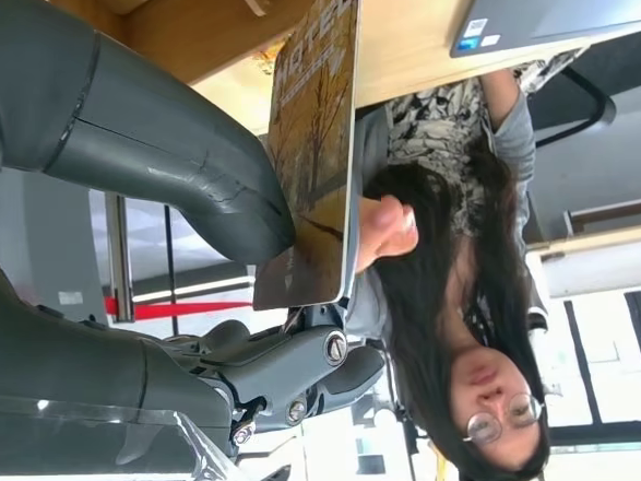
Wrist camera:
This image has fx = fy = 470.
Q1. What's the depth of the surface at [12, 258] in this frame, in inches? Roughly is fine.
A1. About 39in.

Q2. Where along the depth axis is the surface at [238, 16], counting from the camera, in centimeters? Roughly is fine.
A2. Somewhere near 22cm.

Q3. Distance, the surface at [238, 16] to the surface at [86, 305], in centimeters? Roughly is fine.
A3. Looks like 102cm.

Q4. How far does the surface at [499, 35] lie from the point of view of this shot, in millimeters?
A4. Roughly 465mm from the viewpoint.

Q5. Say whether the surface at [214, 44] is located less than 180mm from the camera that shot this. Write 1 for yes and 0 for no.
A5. 0

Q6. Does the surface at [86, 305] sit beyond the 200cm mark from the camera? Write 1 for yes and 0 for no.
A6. 0

